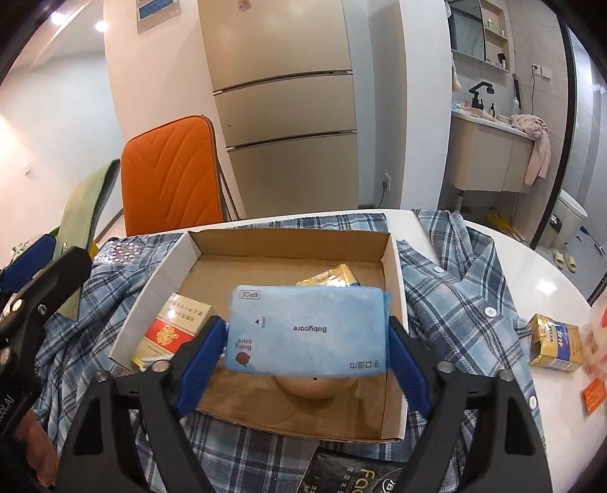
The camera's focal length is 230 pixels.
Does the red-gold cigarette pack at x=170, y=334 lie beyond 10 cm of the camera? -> yes
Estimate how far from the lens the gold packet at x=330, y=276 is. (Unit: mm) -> The gold packet at x=330, y=276 sits about 210 mm away.
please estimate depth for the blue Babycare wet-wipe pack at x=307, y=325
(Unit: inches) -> Around 4.0 in.
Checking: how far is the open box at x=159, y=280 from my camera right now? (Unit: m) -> Estimated at 0.219 m.
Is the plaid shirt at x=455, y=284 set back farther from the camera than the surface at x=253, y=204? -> no
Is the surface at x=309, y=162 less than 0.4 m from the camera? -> no
